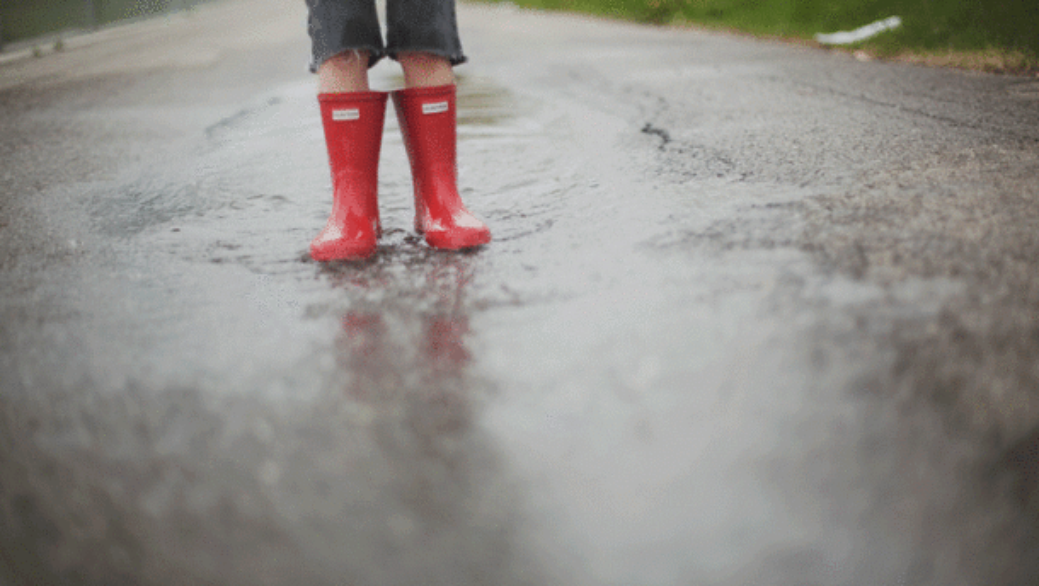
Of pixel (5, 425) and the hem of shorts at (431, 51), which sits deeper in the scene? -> the hem of shorts at (431, 51)
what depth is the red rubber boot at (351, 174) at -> 5.1 ft
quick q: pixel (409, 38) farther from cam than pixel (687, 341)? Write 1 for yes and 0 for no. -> 1
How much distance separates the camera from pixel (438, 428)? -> 3.4 ft
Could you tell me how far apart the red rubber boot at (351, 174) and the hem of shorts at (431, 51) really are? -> 0.7 ft
